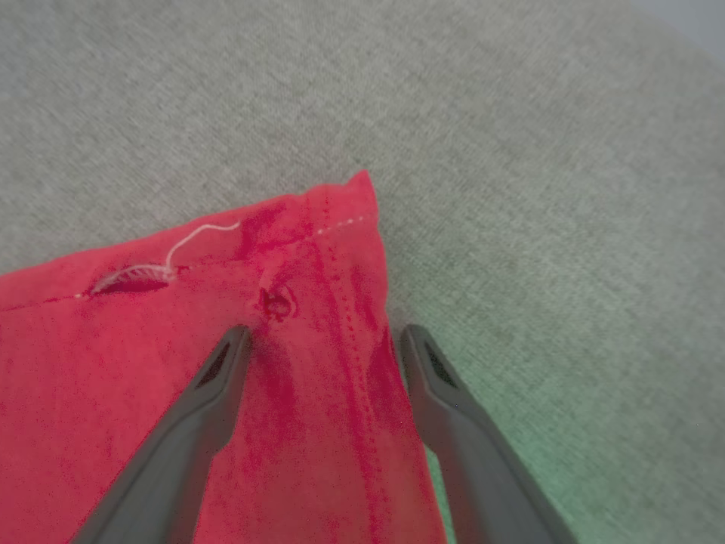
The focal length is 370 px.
Camera distance of pixel (326, 114)?
Options: 29 cm | 19 cm | 12 cm | 8 cm
12 cm
Depth order question: does pixel (20, 418) come after pixel (206, 437) going away from the camera?
Options: No | Yes
Yes
Can you measure pixel (326, 114) to pixel (20, 418)?
Options: 20 cm | 14 cm | 10 cm
14 cm
Quick one: depth of pixel (92, 86)?
Options: 6 cm | 11 cm
11 cm
Tell me the distance between pixel (538, 288) and pixel (206, 437).
Options: 10 cm | 2 cm | 22 cm | 5 cm
10 cm
distance camera pixel (582, 296)
Options: 7 cm | 4 cm | 12 cm | 21 cm
12 cm
How far back from the lens is pixel (538, 288)?
Options: 6 cm | 12 cm
12 cm
the depth at pixel (141, 381)?
Options: 17 cm | 10 cm | 28 cm
10 cm
